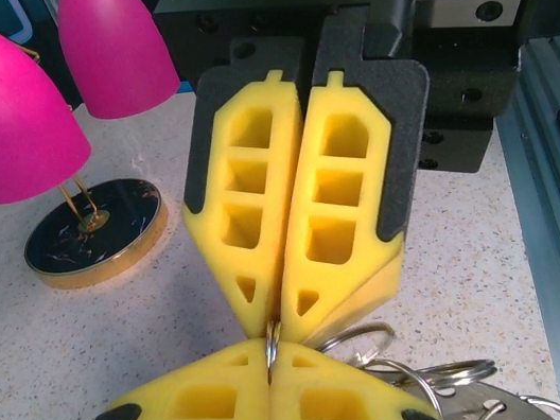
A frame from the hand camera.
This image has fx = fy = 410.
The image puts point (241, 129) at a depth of 0.104 m.
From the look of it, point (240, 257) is 0.096 m from the camera.
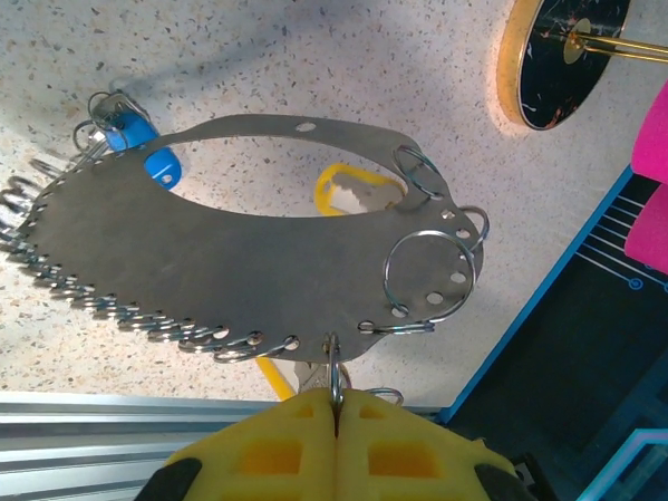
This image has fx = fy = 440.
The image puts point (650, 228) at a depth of 0.305 m.
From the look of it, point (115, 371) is 0.280 m from the camera.
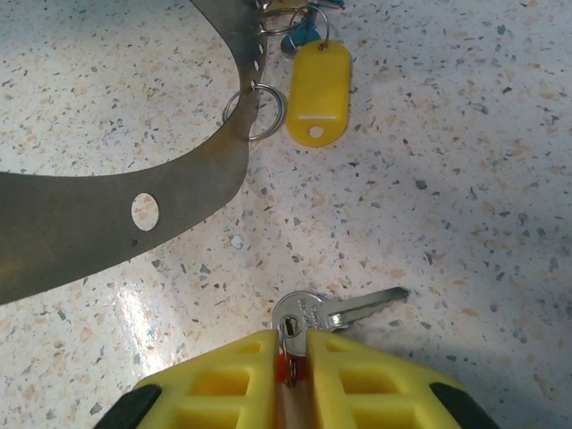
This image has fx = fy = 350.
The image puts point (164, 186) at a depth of 0.096 m.
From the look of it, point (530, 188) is 0.106 m from the camera.
